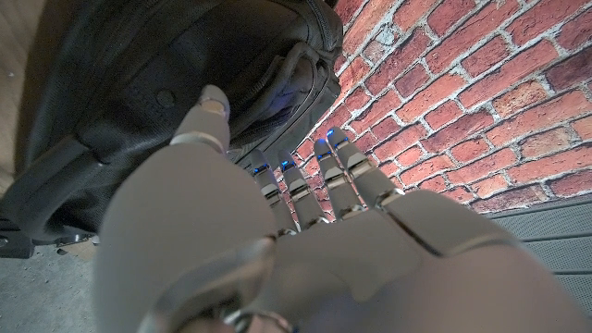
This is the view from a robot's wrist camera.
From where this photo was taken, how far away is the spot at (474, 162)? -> About 65.2 centimetres
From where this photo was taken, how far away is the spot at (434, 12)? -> About 51.3 centimetres
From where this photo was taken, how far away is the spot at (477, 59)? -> About 52.2 centimetres
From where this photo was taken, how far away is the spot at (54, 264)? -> About 69.2 centimetres
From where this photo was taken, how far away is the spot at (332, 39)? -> About 25.9 centimetres
